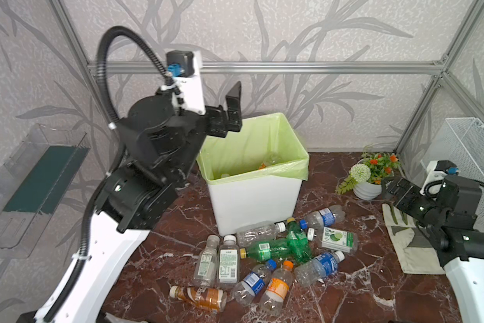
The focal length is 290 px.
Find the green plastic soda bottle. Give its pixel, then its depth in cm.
(264, 250), 88.7 cm
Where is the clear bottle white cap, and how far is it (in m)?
(252, 233), 0.933 m
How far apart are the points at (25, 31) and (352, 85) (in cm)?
100.3
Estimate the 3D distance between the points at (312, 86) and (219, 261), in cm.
70.1
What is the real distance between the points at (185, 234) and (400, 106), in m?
0.953
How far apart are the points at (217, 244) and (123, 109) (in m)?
0.641
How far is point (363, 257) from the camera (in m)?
0.939
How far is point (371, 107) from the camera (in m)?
1.131
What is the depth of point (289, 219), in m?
0.998
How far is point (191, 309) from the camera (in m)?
0.829
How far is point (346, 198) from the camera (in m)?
1.086
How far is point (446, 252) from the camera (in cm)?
51.2
